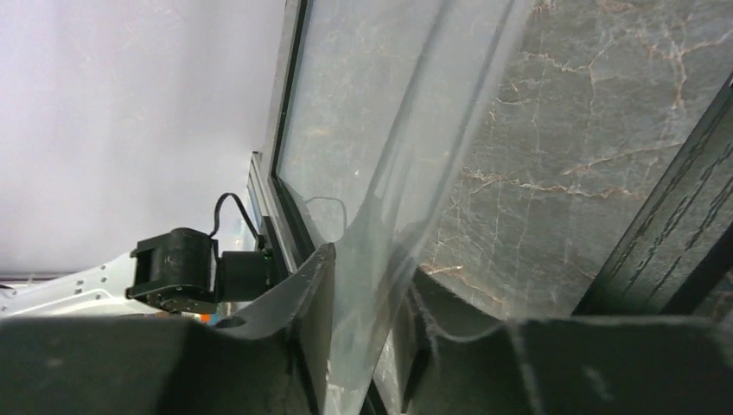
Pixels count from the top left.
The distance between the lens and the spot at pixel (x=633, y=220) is 10.7 centimeters.
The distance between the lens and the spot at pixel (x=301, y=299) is 8.8 centimeters.
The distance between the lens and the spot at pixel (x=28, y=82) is 53.9 centimeters.
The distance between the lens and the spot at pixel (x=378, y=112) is 25.5 centimeters.
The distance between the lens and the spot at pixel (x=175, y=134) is 64.1 centimeters.
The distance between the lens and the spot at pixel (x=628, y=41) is 11.1 centimeters.
